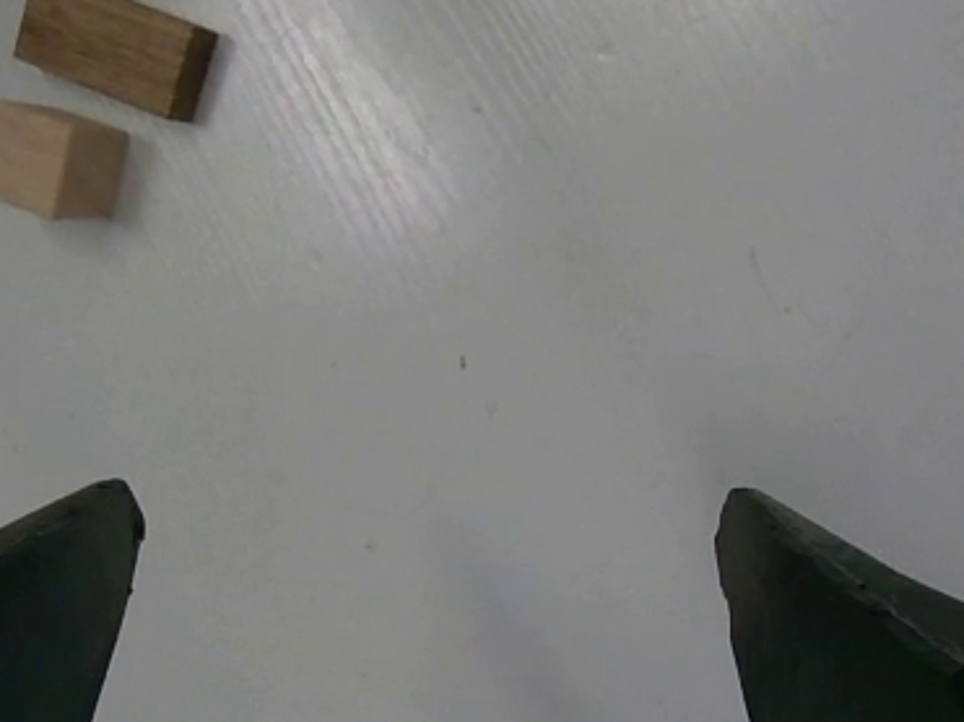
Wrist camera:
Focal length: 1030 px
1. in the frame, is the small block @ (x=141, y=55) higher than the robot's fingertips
Yes
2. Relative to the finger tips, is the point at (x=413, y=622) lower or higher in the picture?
Lower
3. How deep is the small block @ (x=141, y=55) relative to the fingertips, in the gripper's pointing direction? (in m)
About 0.19 m
